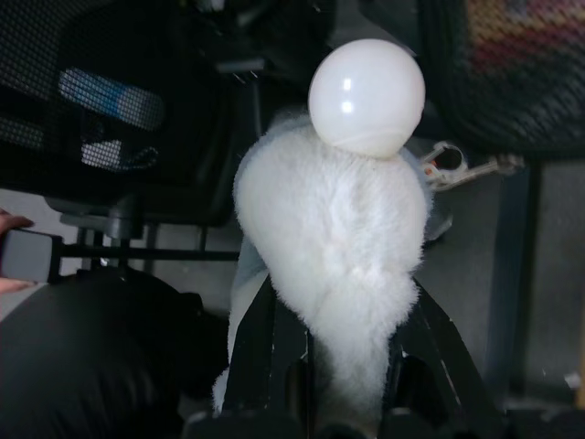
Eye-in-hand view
Prompt: How much distance lies between the white fluffy charm near (343,230) and the spot at (387,63), point to point? A rough figure will do.
Response: roughly 0.03 m

Prompt: Using depth, how far is the spot at (366,367) from the white ball near (366,96)? A rough figure will do.
Response: roughly 0.05 m

Prompt: dist the spot at (451,323) to the spot at (404,101)? A rough figure will do.
Response: roughly 0.04 m

Prompt: Find the distance between the white fluffy charm near (343,230) and the camera. A rough figure will do.
Response: roughly 0.07 m

